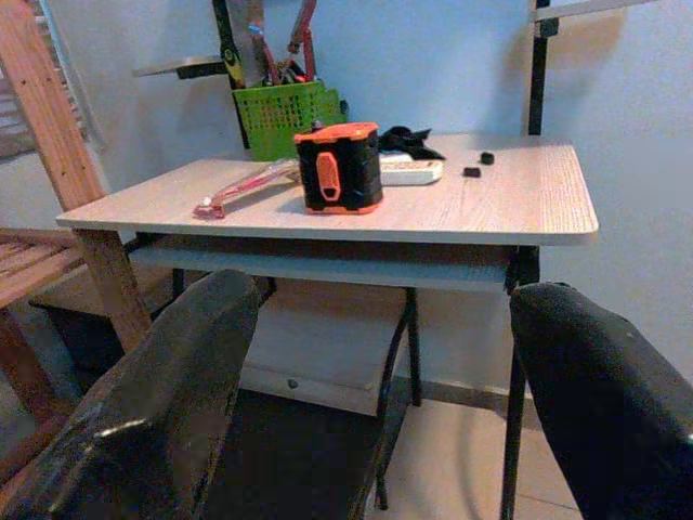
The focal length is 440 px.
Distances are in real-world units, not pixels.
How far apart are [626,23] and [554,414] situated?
74.3 cm

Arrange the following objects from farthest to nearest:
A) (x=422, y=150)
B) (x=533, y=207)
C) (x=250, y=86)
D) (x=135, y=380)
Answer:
(x=250, y=86) → (x=422, y=150) → (x=533, y=207) → (x=135, y=380)

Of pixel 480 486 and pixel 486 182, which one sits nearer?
pixel 486 182

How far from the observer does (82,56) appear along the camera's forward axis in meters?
0.973

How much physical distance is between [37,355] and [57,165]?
0.645 meters

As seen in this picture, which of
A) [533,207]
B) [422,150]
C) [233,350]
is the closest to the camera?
[233,350]

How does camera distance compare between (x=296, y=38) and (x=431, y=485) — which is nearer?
(x=296, y=38)

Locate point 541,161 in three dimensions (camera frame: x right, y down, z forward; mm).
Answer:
(247, -130, 567)

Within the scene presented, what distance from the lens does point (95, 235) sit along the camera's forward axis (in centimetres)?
64.4

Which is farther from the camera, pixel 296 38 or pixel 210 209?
pixel 296 38

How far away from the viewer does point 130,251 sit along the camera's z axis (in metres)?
0.620

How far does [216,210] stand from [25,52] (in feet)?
1.136

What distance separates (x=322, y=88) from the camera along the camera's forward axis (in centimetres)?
70.3

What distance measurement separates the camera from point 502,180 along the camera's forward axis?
0.517 meters

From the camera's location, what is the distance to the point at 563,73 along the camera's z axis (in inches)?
26.46

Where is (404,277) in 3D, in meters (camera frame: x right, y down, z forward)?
(0.057, 0.017, 0.476)

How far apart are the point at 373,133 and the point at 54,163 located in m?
0.473

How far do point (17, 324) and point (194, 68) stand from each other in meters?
0.719

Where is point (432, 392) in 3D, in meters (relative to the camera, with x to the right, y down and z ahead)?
(0.197, 0.315, 1.063)

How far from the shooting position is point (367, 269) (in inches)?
19.53

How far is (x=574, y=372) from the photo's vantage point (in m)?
0.074

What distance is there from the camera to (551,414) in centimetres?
8.4

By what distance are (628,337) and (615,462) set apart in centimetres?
1.9
